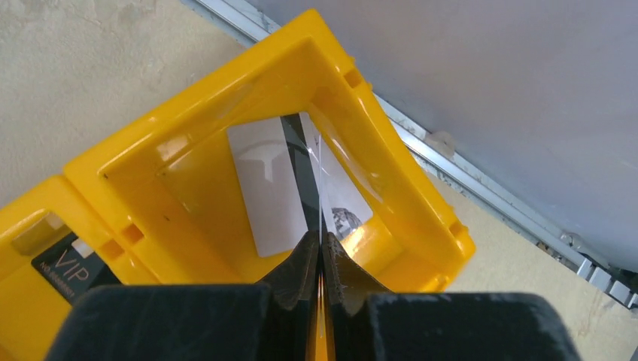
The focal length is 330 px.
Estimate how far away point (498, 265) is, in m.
0.27
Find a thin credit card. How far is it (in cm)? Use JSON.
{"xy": [314, 173], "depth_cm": 22.3}
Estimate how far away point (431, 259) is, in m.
0.21
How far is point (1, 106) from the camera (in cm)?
18.2
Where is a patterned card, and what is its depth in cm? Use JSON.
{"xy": [346, 210], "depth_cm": 23.0}
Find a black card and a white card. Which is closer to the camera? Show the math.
Black card: at (64, 266), depth ≈ 18.3 cm
White card: at (267, 189), depth ≈ 21.6 cm
Comparison: 18.3 < 21.6
Answer: black card
